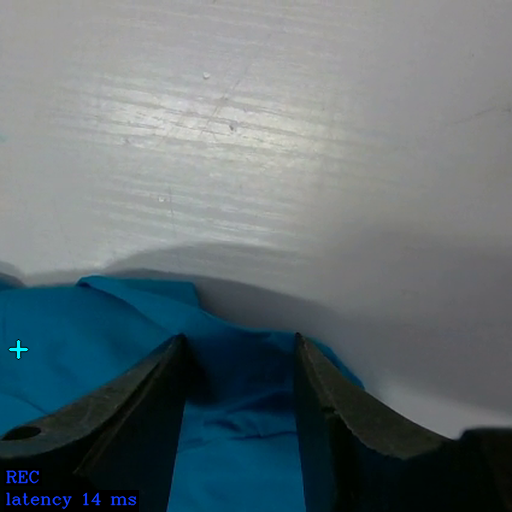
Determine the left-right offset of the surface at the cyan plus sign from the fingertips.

92 millimetres left

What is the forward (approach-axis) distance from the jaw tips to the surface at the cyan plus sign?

~22 millimetres

